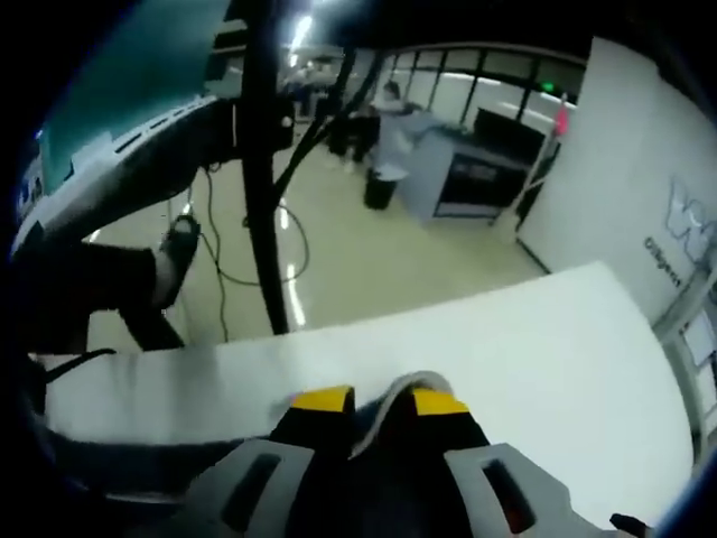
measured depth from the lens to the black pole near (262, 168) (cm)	21.0
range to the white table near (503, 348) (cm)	17.9
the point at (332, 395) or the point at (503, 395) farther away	point at (503, 395)
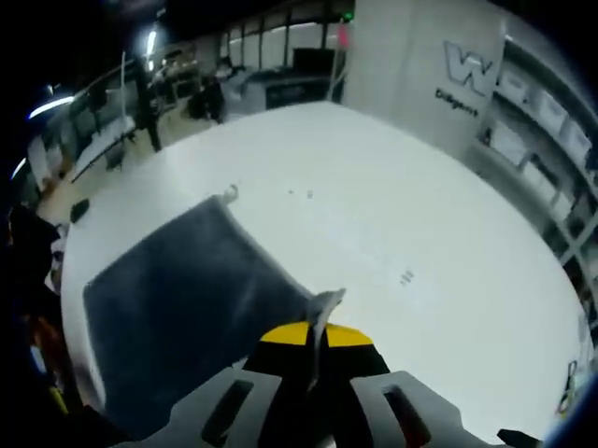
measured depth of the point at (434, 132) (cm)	172.2
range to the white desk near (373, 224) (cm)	30.3
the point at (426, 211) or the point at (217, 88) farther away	point at (217, 88)
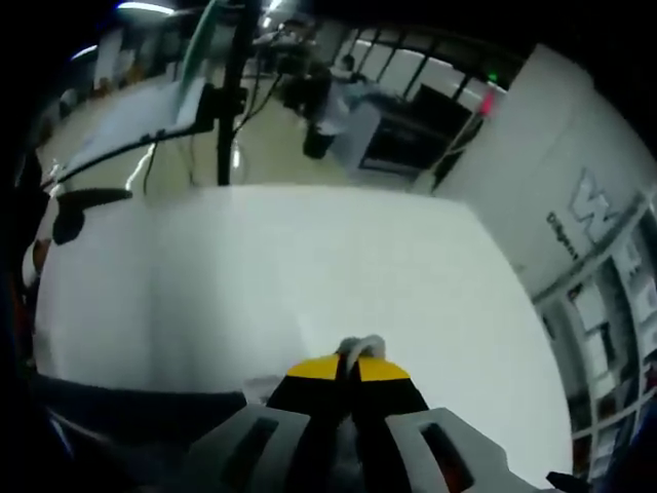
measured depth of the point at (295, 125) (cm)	221.3
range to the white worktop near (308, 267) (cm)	29.2
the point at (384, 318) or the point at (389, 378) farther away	point at (384, 318)
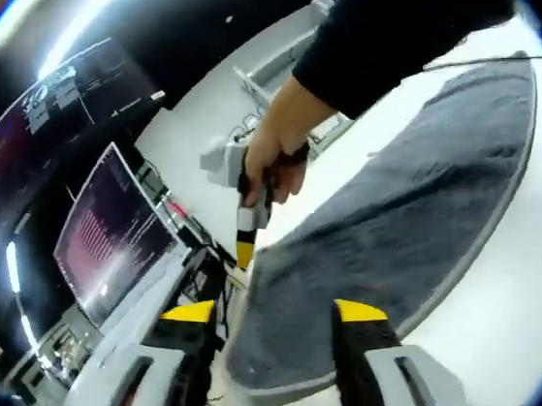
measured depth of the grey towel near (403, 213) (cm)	19.4
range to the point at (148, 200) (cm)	27.7
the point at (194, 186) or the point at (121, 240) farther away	point at (194, 186)
